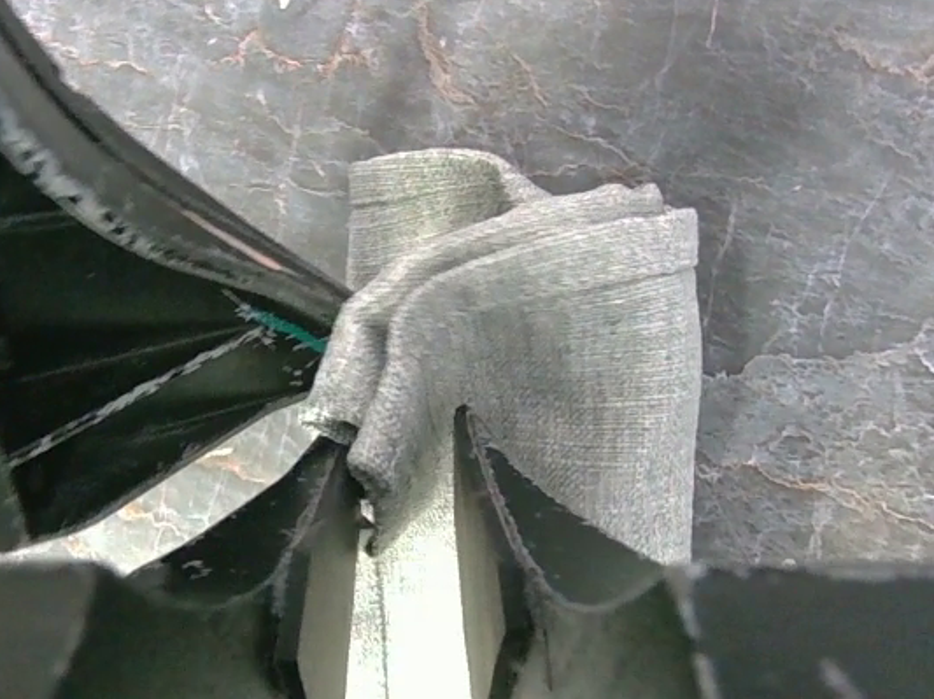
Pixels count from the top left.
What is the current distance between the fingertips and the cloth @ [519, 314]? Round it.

Roughly 3cm.

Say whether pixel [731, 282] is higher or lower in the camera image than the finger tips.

Higher.

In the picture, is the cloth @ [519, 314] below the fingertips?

No.

